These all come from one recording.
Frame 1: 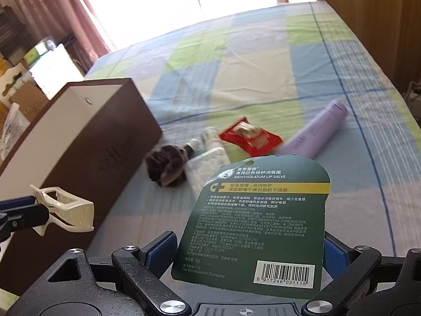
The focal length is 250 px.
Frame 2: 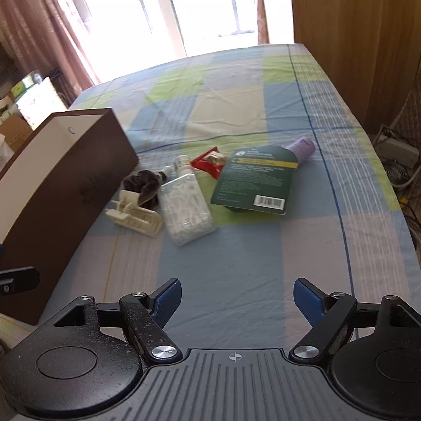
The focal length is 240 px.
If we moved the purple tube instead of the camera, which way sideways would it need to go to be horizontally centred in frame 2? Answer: left
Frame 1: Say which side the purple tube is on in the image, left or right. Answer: right
